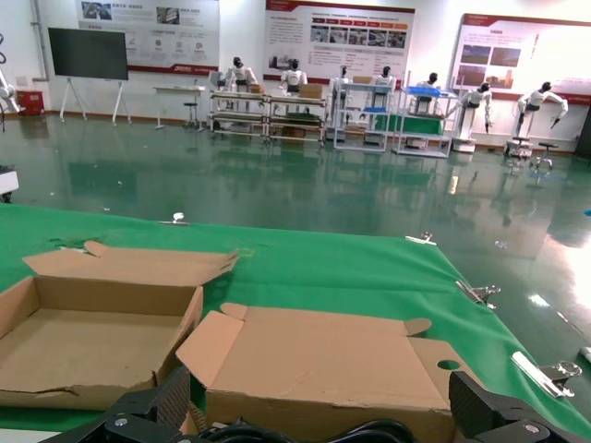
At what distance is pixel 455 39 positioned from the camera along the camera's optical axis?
20.069 ft

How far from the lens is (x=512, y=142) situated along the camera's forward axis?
20.954 feet

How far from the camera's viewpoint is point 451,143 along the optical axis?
6.244 meters

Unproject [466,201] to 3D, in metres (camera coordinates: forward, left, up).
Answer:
(4.341, -2.040, 0.268)

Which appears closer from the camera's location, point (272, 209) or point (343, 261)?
point (343, 261)

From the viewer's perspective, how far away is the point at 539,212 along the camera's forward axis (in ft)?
13.764

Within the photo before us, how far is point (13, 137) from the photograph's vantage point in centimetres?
532.8

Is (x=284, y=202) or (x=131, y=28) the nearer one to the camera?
(x=284, y=202)

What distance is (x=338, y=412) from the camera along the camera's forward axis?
343 mm

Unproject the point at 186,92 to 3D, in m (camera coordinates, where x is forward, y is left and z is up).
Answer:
(6.531, 2.019, 2.380)

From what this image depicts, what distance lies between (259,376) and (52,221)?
0.727 meters

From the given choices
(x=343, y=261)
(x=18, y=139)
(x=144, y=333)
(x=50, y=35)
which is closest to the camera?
(x=144, y=333)

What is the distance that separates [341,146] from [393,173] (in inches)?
59.73

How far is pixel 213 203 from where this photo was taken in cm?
365.8

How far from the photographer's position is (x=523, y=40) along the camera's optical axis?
6.010m

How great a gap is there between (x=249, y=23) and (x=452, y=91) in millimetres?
3746

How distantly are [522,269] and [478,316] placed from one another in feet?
8.799
